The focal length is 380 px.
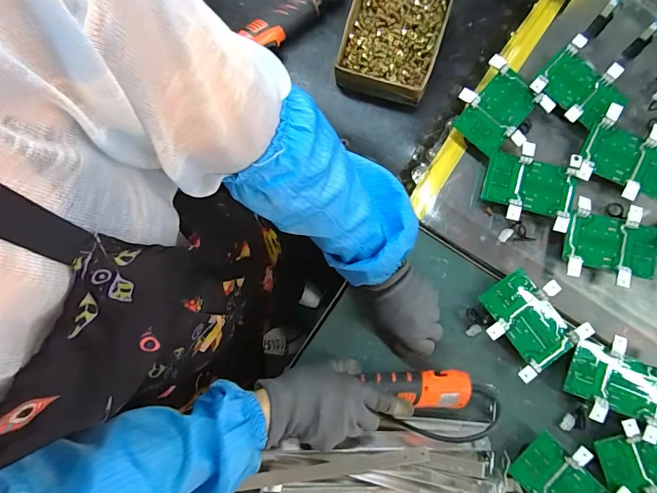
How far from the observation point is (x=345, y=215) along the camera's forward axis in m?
0.350

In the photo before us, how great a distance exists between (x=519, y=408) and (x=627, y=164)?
1.182 feet

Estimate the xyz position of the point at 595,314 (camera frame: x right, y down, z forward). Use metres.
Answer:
(0.368, 0.094, 0.501)

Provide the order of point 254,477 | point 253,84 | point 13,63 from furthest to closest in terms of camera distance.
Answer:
point 254,477, point 253,84, point 13,63

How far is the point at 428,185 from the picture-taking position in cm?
53.9

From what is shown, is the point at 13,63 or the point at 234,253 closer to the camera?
the point at 13,63

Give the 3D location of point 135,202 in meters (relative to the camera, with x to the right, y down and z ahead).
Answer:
(-0.124, -0.028, 0.253)

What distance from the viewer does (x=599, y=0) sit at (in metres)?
0.514

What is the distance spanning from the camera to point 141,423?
13.65 inches

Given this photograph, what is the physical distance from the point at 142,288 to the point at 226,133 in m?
0.116

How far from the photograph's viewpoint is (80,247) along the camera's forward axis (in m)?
0.205

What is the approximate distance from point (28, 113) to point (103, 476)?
0.875 feet

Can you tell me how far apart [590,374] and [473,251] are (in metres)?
0.211

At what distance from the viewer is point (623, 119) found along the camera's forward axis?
54.6cm

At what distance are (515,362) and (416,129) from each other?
35.2 cm

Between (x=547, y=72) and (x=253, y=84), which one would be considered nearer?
(x=253, y=84)

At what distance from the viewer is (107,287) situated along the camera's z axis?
9.18 inches

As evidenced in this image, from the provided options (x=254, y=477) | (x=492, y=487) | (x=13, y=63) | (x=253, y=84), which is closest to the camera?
(x=13, y=63)

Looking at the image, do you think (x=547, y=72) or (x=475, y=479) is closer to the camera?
(x=475, y=479)

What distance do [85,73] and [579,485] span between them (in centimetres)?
61.4

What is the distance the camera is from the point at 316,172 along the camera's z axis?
295mm

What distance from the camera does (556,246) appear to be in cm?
52.1

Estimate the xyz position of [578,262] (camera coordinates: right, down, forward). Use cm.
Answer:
(32.5, 2.1, 47.4)
